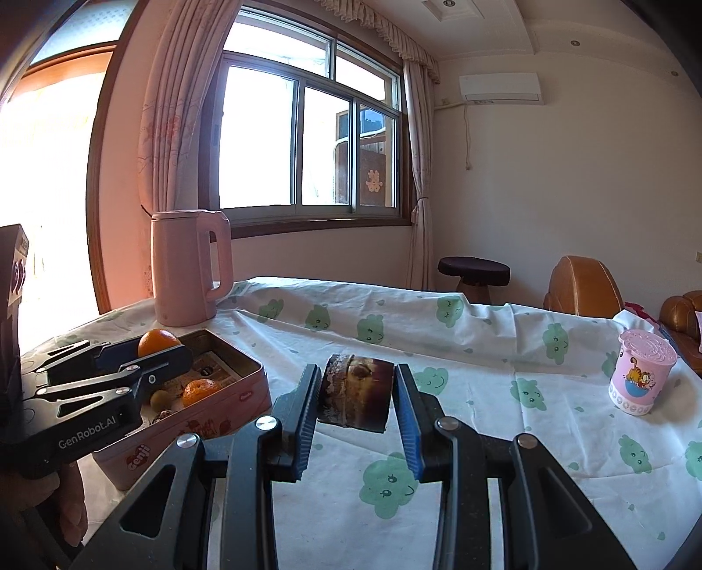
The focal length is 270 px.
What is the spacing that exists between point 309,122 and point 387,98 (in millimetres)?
1099

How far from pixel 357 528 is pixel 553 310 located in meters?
1.783

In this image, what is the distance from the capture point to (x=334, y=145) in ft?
5.422

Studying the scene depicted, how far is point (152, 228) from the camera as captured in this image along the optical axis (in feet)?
1.262

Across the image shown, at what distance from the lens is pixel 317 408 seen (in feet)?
0.343

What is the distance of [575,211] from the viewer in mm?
1585

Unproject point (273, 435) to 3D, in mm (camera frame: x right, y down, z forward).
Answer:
(-25, 41, 73)

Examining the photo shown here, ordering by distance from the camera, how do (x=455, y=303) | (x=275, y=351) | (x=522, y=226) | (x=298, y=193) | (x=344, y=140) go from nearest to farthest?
(x=275, y=351), (x=455, y=303), (x=298, y=193), (x=344, y=140), (x=522, y=226)

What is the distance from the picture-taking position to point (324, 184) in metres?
1.677

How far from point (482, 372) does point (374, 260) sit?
179.4cm

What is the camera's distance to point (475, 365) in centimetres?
33.1

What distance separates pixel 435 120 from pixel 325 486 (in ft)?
9.528

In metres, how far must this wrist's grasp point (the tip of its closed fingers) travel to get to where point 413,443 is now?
0.058

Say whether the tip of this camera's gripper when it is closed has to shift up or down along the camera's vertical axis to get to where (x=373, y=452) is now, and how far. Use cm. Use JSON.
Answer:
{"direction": "down", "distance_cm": 9.2}

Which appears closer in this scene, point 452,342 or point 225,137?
point 452,342

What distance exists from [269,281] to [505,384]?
1.478 ft

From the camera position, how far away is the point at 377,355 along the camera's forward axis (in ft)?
1.186

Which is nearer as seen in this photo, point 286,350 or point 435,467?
point 435,467

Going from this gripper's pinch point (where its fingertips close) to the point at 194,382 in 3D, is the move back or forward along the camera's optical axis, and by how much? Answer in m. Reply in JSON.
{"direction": "forward", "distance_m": 0.098}

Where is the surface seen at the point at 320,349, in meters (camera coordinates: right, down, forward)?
(-0.048, 0.067, 0.376)

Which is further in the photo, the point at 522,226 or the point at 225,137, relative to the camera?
the point at 522,226

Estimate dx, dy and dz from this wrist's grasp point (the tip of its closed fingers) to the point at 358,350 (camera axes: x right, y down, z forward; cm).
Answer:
(0.5, 3.1, 24.6)

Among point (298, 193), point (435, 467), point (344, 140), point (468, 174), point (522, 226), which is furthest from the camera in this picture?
point (468, 174)

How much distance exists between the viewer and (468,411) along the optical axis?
0.807 ft

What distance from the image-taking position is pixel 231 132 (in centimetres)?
108.3

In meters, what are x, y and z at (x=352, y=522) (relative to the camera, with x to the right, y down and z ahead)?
(-0.001, 0.151, 0.139)

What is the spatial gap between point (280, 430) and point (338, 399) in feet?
0.108
